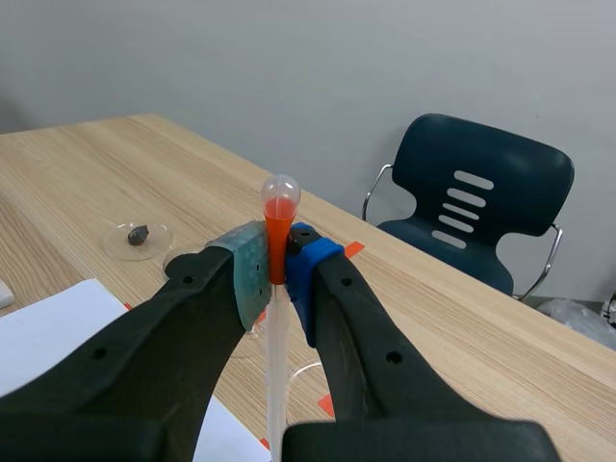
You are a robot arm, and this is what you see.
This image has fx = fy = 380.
The z-distance from the camera to the spot at (129, 298) is 43.0 centimeters.
Of the spot at (562, 398) and the spot at (539, 208), the camera is farther from the spot at (539, 208).
Going straight from the spot at (447, 172) to the spot at (539, 208) covers 25.2 centimeters.
From the lens, the spot at (20, 213) is about 52.7 centimeters away.
Relative to the camera, the spot at (456, 218) sits at a depth of 113.6 centimeters.
